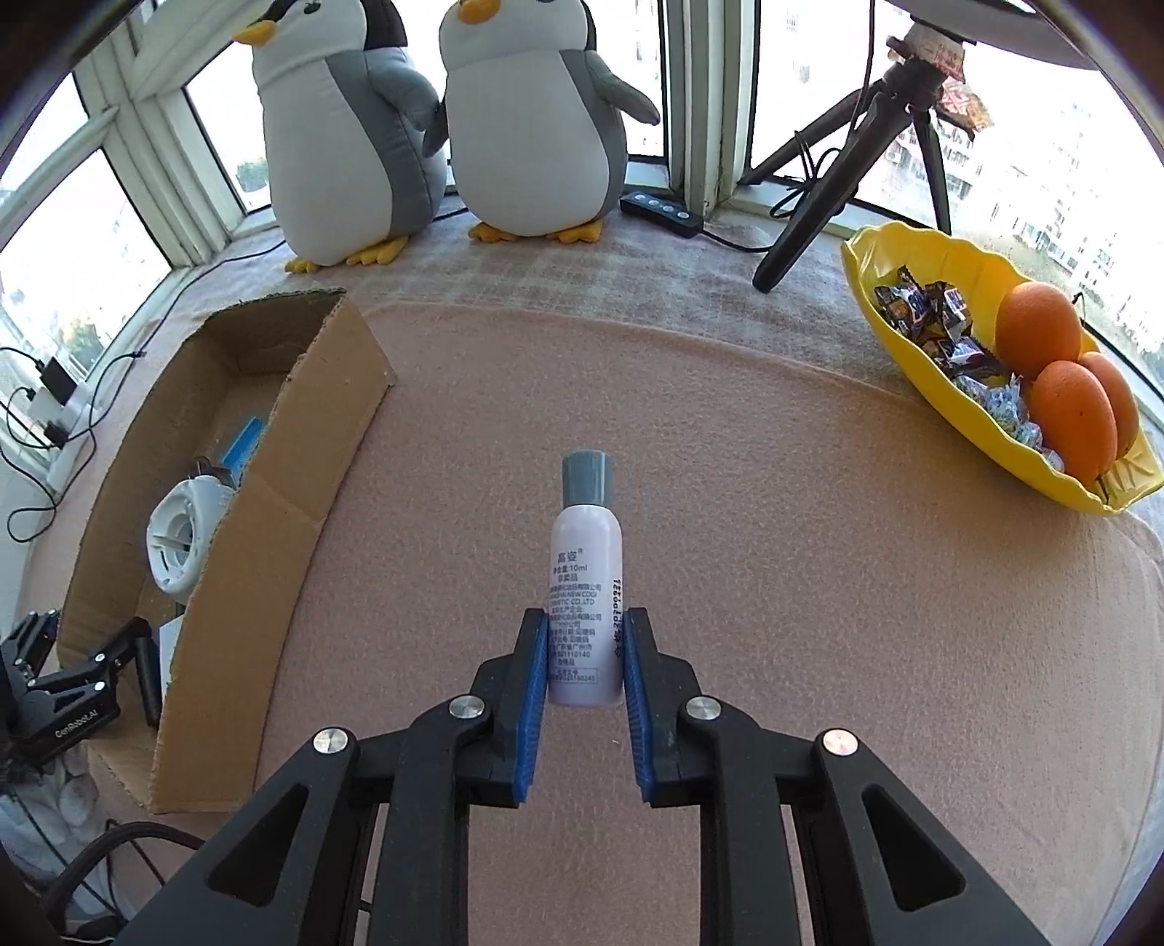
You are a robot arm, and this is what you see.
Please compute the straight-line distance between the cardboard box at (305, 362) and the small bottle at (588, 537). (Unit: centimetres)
14.3
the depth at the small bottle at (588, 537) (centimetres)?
11.6
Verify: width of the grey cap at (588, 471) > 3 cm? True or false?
False
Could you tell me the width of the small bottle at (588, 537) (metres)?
0.018
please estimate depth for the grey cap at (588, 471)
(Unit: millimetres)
128
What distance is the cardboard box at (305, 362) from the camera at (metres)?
0.157
